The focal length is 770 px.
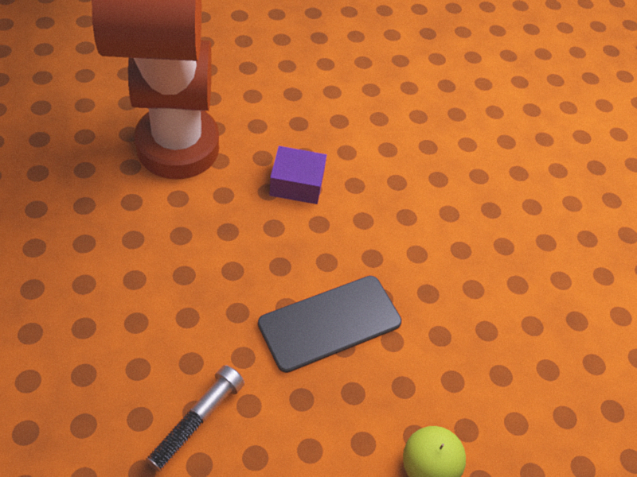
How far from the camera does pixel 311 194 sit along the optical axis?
95.9cm

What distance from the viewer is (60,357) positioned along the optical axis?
0.83 m

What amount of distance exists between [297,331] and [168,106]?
29.7 cm

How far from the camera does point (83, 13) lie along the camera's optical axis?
1.14 m

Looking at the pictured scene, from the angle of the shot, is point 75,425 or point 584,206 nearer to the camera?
point 75,425

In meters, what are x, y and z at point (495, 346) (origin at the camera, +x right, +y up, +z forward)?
(0.202, -0.123, 0.882)

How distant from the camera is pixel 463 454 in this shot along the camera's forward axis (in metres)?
0.76

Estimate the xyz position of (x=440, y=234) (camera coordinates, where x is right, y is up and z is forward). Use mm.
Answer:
(153, 4, 965)

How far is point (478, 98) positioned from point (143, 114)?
18.52 inches

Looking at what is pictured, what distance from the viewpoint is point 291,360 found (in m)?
0.84

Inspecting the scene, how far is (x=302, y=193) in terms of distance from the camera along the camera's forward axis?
961 millimetres

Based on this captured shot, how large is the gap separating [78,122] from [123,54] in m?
0.35

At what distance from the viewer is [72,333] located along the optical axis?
2.767ft

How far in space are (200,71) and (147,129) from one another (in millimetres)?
149

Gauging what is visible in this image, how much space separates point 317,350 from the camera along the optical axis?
0.85 meters

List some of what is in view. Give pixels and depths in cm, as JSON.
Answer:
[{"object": "phone", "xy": [328, 323], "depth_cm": 87.0}, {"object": "block", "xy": [297, 175], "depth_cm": 95.1}, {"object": "bolt", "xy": [197, 416], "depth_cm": 77.8}]

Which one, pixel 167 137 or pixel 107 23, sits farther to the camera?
pixel 167 137

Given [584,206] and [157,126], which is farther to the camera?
[584,206]
